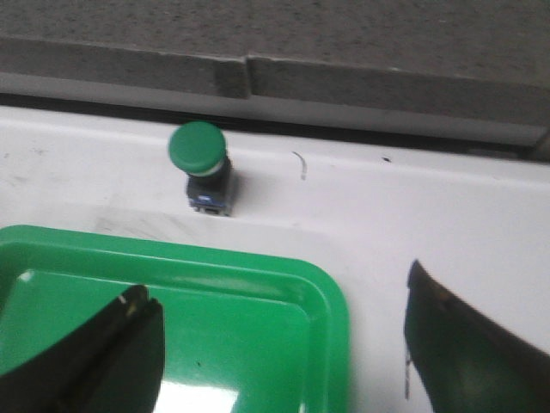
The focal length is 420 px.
(1) What's the depth to the point at (x=99, y=172), in mm? Roughly is fine.
Solution: 347mm
(2) Give me the range from the camera to the point at (x=33, y=194). Report lengths in mm. Roughly is fine.
Solution: 339mm
(3) Camera-to-point at (x=294, y=336) range, in mm? Roughly is fine.
Solution: 287mm
(4) What's the front-to-back distance from the point at (x=94, y=337) to the point at (x=505, y=241), relative to the camera, in mm? Roughly is fine.
Solution: 232mm
(5) Depth estimate for the point at (x=455, y=19), please. Report lengths in mm. Roughly is fine.
Solution: 292mm
(6) Any idea how far the point at (x=99, y=172) is from the point at (x=455, y=19), in mm? Roughly is fine.
Solution: 290mm
(7) Looking at this photo, what's the depth of the point at (x=56, y=387), in mm? Roughly is fine.
Solution: 68mm
(8) Quick check: how far is the point at (x=56, y=387) from the point at (x=294, y=336), in mm? Roughly is fine.
Solution: 233mm
